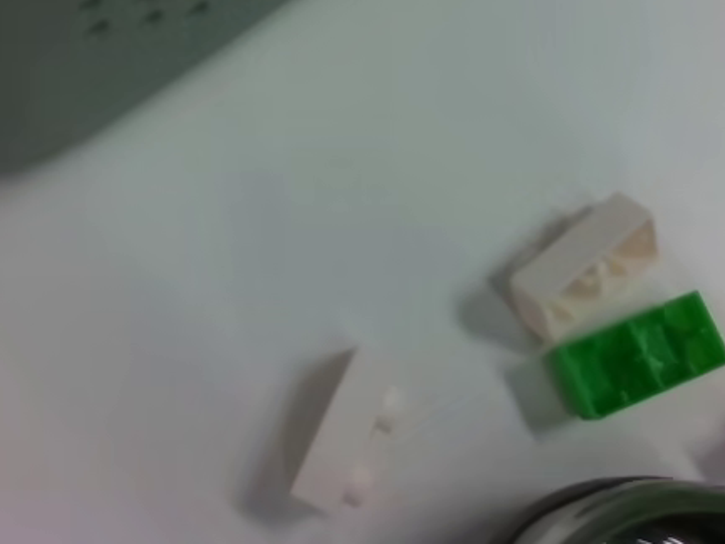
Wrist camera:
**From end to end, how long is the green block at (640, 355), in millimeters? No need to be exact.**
35 mm

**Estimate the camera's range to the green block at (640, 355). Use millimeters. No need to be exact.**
212 mm

